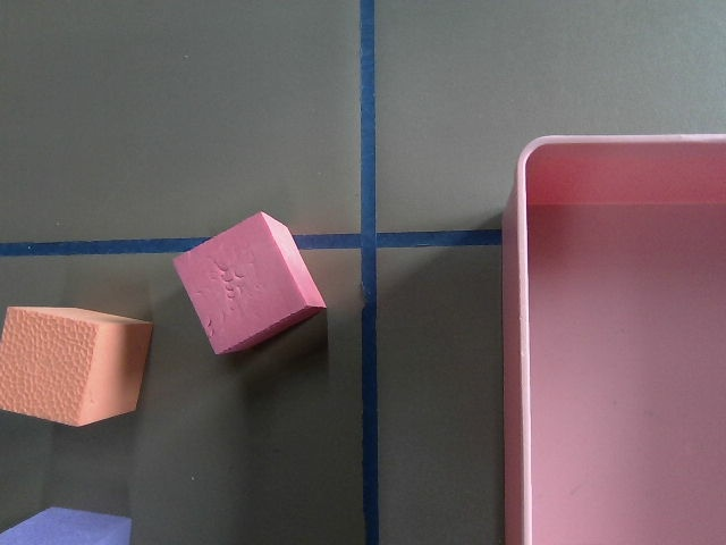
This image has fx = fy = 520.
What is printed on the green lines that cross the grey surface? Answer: The lines are blue and plain.
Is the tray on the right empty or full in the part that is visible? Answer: The visible part is empty.
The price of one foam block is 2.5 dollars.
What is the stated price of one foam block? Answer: The stated price of one foam block is 2.5 dollars.
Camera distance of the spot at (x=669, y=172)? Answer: 11.0 inches
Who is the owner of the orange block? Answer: The photo does not show who owns the orange block.
